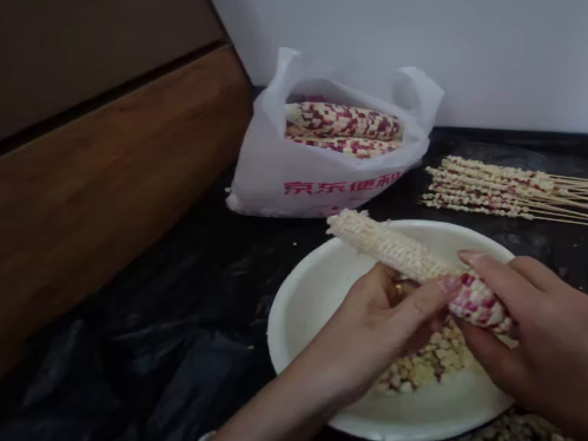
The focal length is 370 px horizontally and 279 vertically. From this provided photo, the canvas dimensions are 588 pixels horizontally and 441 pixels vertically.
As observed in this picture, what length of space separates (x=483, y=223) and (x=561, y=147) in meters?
0.231

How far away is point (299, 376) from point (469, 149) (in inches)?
17.13

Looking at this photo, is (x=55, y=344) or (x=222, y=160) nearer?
(x=55, y=344)

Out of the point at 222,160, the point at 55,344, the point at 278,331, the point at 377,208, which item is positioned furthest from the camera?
the point at 222,160

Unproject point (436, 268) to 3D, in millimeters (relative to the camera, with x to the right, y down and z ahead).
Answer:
(93, 43, 239)

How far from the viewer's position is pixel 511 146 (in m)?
0.476

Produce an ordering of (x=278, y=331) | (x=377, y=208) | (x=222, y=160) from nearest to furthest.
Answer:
(x=278, y=331) < (x=377, y=208) < (x=222, y=160)

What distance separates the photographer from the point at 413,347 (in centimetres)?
23.8

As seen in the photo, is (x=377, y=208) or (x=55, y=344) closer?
(x=55, y=344)

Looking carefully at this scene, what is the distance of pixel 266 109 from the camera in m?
0.333

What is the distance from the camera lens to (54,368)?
0.376 metres

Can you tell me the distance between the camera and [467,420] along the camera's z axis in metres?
0.240

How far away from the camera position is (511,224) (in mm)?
386

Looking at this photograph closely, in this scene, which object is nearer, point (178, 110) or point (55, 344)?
point (55, 344)

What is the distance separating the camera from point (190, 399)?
1.191 ft

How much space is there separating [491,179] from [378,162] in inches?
6.70

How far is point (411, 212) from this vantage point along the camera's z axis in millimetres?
444

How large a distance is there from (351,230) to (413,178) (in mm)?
242

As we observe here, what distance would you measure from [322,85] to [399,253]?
362 mm

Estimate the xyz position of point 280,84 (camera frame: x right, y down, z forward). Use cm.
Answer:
(-1.4, -15.7, 32.2)

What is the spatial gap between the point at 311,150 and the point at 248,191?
0.116m

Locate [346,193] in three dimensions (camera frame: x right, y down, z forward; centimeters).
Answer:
(5.6, -3.8, 40.3)

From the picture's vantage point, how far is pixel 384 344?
0.719ft
